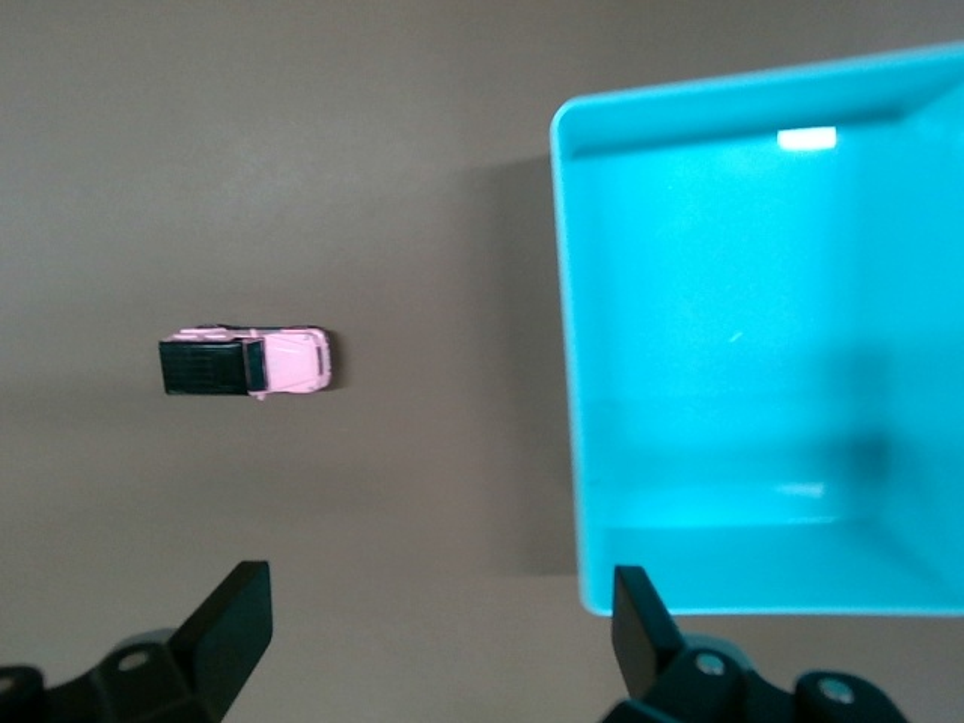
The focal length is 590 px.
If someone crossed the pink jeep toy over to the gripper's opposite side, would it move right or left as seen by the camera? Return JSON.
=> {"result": "right"}
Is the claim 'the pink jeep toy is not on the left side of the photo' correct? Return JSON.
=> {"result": "no"}
